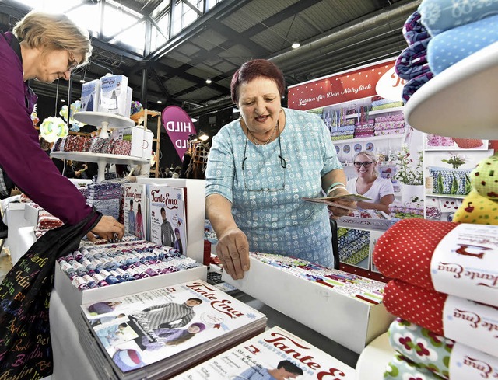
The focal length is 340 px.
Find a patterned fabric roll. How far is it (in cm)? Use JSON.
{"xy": [410, 249], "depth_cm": 64.5}
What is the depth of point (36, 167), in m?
1.356
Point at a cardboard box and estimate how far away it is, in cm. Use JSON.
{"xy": [315, 305], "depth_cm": 94.9}
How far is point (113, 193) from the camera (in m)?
2.032
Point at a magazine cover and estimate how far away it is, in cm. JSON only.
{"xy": [168, 216], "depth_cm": 147.6}
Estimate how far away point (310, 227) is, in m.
1.674
